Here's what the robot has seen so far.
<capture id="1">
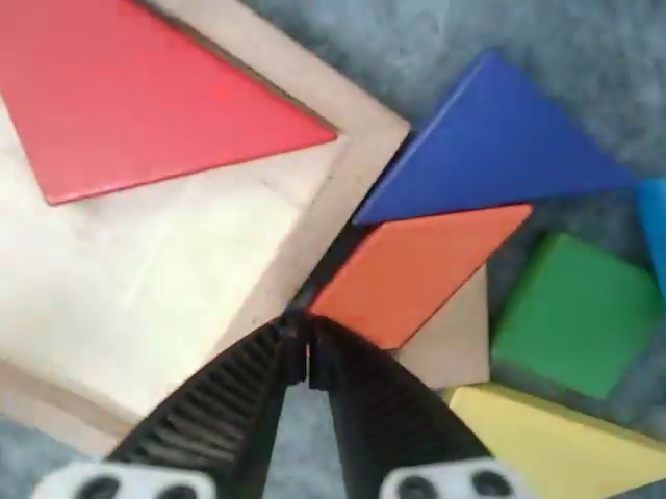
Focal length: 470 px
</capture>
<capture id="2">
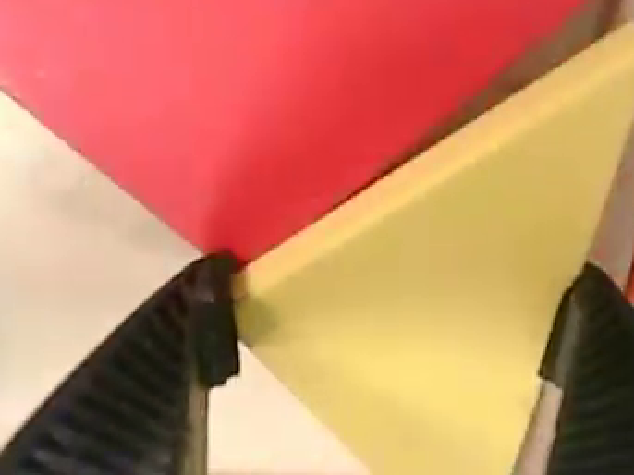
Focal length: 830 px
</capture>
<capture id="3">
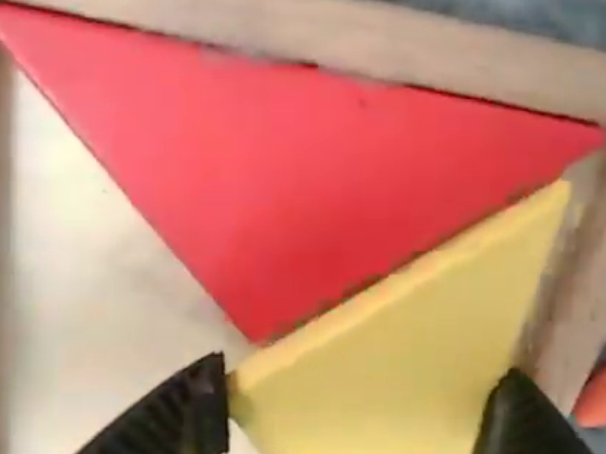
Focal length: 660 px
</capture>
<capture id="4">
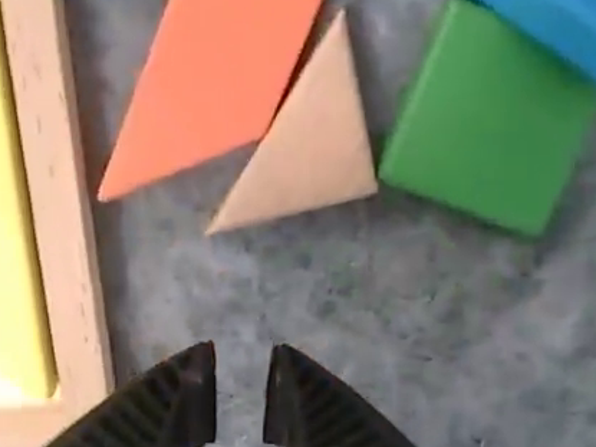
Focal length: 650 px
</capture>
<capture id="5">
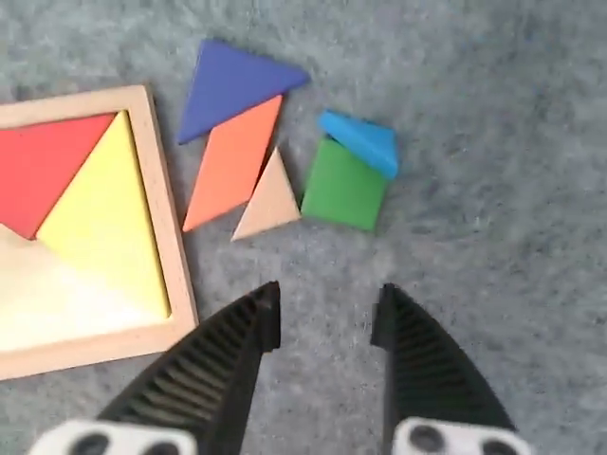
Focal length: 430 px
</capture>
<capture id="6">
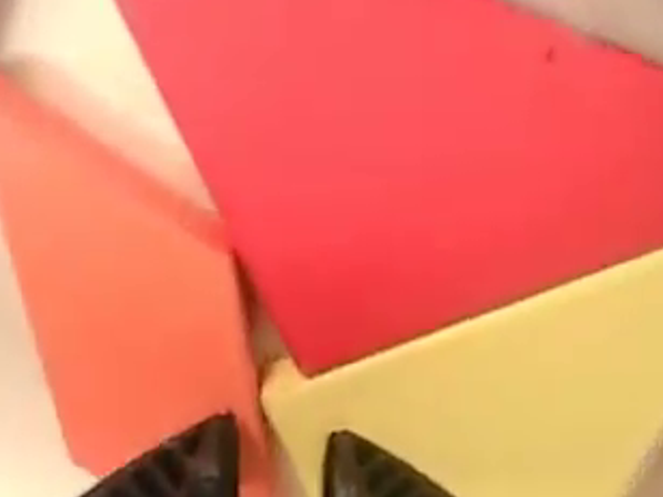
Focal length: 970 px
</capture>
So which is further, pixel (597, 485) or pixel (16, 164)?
pixel (597, 485)
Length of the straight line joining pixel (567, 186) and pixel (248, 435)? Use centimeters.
5.0 cm
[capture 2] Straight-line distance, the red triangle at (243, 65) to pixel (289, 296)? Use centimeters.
3.3 cm
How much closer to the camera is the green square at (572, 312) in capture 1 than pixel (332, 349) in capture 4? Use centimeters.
2.4 cm
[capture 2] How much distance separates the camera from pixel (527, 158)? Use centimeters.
10.3 cm
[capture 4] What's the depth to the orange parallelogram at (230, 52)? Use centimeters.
12.0 cm
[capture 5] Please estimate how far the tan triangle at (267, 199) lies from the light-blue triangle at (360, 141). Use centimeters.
4.9 cm
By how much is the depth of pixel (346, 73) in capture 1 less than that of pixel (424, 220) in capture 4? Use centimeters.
3.3 cm
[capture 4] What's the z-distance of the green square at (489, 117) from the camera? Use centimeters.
12.7 cm
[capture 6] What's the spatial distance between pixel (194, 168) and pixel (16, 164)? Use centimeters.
2.0 cm
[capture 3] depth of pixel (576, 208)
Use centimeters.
11.3 cm
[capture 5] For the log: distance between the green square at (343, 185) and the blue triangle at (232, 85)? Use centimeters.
6.5 cm
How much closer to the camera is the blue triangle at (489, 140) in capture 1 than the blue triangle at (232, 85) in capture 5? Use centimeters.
8.3 cm
